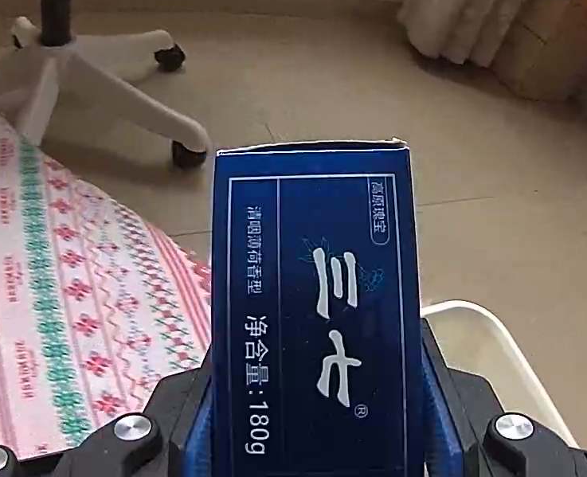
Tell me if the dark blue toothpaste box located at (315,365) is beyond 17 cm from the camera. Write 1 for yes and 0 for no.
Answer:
0
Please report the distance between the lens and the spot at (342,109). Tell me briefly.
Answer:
Maybe 105.5 cm.
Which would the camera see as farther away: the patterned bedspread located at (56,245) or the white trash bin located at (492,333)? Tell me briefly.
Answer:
The white trash bin lies farther out.
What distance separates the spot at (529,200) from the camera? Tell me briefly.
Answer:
I'd estimate 102.7 cm.
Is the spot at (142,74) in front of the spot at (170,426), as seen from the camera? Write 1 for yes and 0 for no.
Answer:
0
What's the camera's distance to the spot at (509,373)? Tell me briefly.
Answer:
The spot at (509,373) sits about 37.9 cm away.
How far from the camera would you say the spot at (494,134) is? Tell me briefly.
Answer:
Approximately 117.8 cm.
